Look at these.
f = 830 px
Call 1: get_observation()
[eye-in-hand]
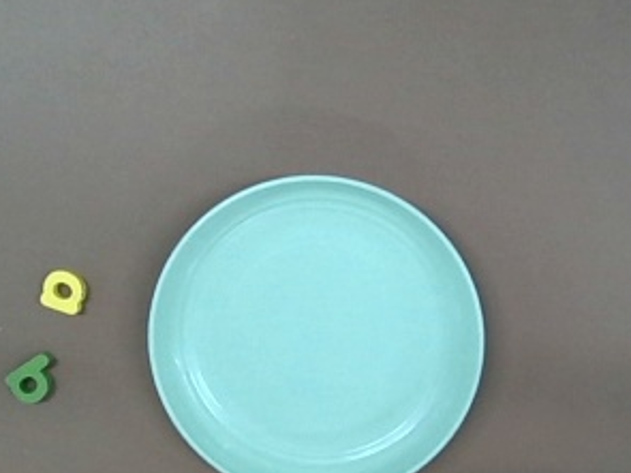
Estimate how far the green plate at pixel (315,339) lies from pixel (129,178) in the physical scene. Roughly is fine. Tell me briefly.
About 148 millimetres, straight-line.
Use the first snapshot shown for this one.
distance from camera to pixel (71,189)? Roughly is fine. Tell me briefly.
Roughly 513 millimetres.
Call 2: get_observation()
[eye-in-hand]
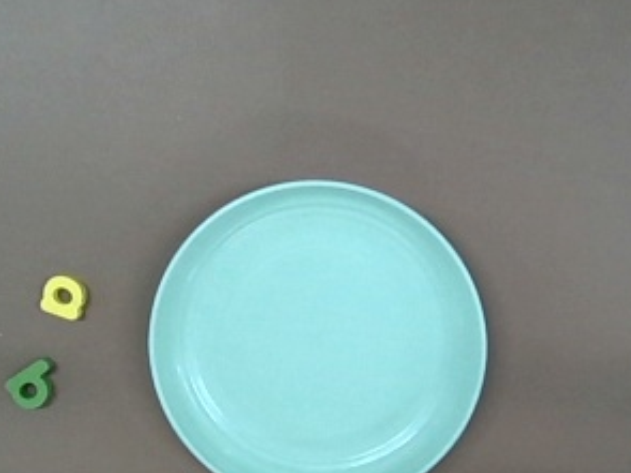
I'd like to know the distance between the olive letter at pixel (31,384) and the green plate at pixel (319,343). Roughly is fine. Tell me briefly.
Just about 183 millimetres.
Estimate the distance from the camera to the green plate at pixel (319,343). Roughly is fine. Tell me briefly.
502 millimetres or so.
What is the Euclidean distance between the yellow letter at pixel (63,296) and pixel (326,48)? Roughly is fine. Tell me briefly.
Around 219 millimetres.
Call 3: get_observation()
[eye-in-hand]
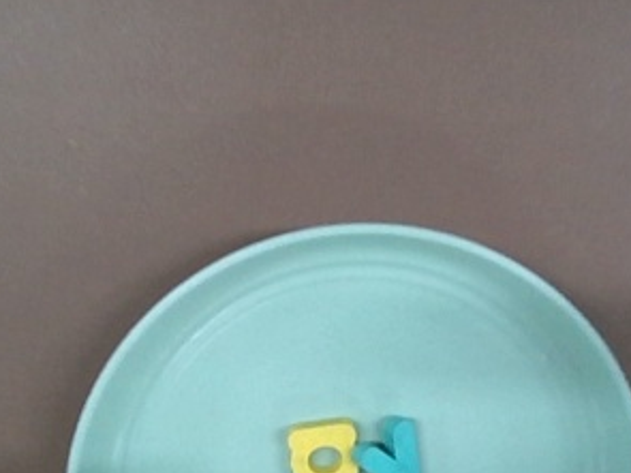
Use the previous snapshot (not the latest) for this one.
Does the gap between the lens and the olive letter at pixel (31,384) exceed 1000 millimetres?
No
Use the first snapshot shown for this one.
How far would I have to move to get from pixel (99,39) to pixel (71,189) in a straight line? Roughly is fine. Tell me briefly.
About 89 millimetres.
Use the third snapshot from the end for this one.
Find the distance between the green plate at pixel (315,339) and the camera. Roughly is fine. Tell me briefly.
Roughly 506 millimetres.
